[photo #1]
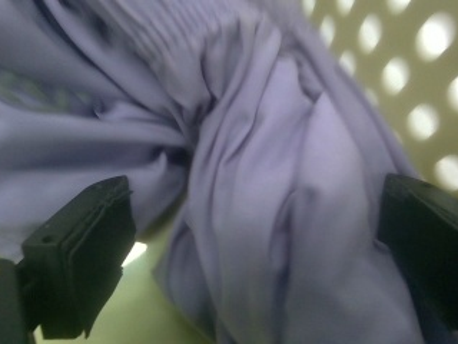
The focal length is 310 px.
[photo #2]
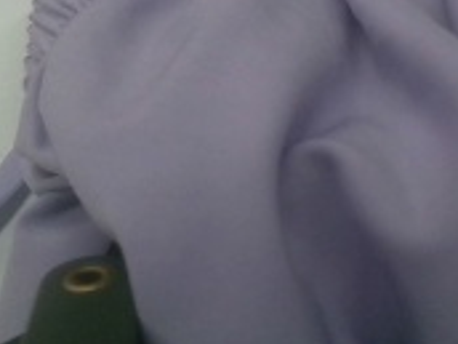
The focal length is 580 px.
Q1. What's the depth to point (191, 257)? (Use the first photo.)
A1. 9.9 centimetres

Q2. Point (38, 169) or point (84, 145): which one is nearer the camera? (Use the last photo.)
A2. point (84, 145)

